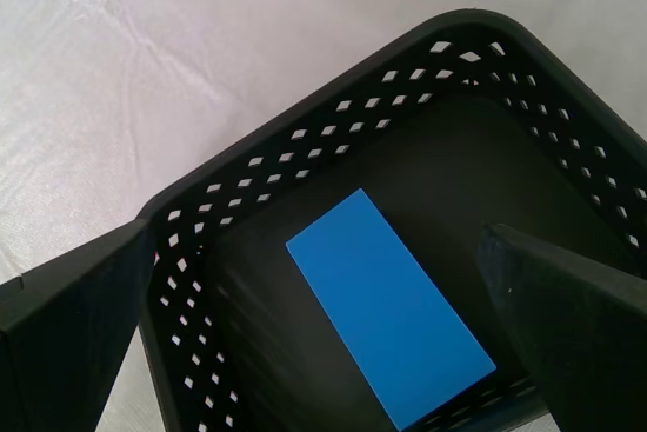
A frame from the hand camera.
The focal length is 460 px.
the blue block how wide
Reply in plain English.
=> Around 4.2cm, I'd say.
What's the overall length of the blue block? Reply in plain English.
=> 8.3cm or so.
